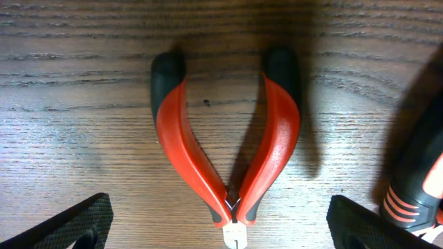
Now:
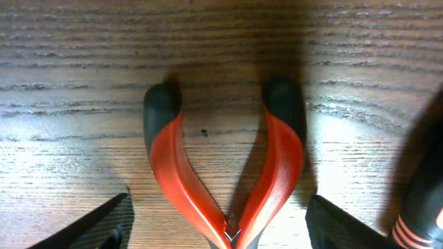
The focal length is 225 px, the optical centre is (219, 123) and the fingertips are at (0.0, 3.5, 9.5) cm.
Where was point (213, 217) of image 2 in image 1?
[215, 186]
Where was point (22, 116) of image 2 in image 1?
[35, 86]
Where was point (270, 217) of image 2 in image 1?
[269, 183]
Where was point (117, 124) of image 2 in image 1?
[125, 94]
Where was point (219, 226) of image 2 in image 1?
[220, 195]
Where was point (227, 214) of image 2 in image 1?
[228, 185]
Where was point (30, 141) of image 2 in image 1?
[43, 111]
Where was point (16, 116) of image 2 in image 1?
[29, 86]
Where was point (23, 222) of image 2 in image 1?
[35, 192]
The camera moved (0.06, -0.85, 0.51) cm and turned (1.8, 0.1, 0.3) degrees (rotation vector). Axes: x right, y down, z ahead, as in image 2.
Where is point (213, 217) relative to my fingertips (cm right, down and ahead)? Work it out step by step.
Match in image 1: (215, 186)
Lens distortion: small
With the camera's turn undone = (215, 186) rotated by (-1.8, -0.1, -0.3) degrees = (215, 194)
Parallax in y = 194 - 217 = -23 px
Pixels from centre = 194 - 123 = 71 px
Depth = (focal length × move down - pixels from centre × move ahead) / parallax = (225 × (-0.85) - 71 × 0.51) / (-23) = (-191.25 - 36.21) / (-23) = -227.46 / (-23) = 9.9 cm
Right of the camera = (x - centre x) × depth / focal length = (213 - 219) × 9.9 / 225 = -0.3 cm
Down from the camera = (y - centre y) × depth / focal length = (217 - 123) × 9.9 / 225 = 4.1 cm
Offset = (right, down, depth) - fingertips = (-0.3, 4.1, 9.9) - (0.0, 3.5, 9.5) = (-0.3, 0.6, 0.4) cm
Between the fingers? yes
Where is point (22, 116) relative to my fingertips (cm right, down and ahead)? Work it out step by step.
Match in image 1: (35, 86)
Lens distortion: small
With the camera's turn undone = (35, 86) rotated by (-1.8, -0.1, -0.3) degrees = (35, 94)
Parallax in y = 94 - 116 = -22 px
Pixels from centre = 94 - 123 = -29 px
Depth = (focal length × move down - pixels from centre × move ahead) / parallax = (225 × (-0.85) - (-29) × 0.51) / (-22) = (-191.25 - (-14.79)) / (-22) = -176.46 / (-22) = 8.0 cm
Right of the camera = (x - centre x) × depth / focal length = (22 - 219) × 8.0 / 225 = -7.0 cm
Down from the camera = (y - centre y) × depth / focal length = (116 - 123) × 8.0 / 225 = -0.2 cm
Offset = (right, down, depth) - fingertips = (-7.0, -0.2, 8.0) - (0.0, 3.5, 9.5) = (-7.0, -3.7, -1.5) cm
Between the fingers? no
